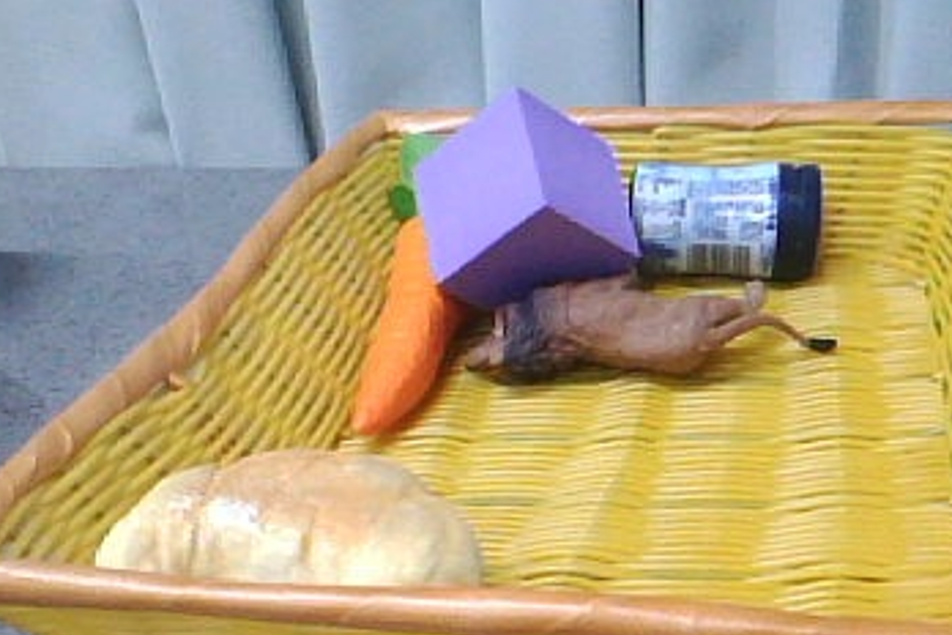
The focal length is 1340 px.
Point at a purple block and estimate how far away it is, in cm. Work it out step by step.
Location: (521, 192)
Opposite edges: (426, 219), (616, 168)
Span in the image = √((616 − 426)² + (219 − 168)²) = 197 px
True span ≈ 7.9 cm
Distance from the camera = focal length × true span ÷ span in the image = 1340 × 7.9 ÷ 197 = 53.7 cm
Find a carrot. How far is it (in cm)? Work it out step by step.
Location: (417, 324)
Opposite edges: (379, 323), (448, 340)
Span in the image = √((448 − 379)² + (340 − 323)²) = 71 px
True span ≈ 2.7 cm
Distance from the camera = focal length × true span ÷ span in the image = 1340 × 2.7 ÷ 71 = 51.0 cm
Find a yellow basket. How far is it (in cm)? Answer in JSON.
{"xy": [923, 529], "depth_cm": 41.2}
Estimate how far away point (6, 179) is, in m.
0.810
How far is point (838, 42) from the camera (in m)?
0.699
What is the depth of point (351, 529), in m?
0.330
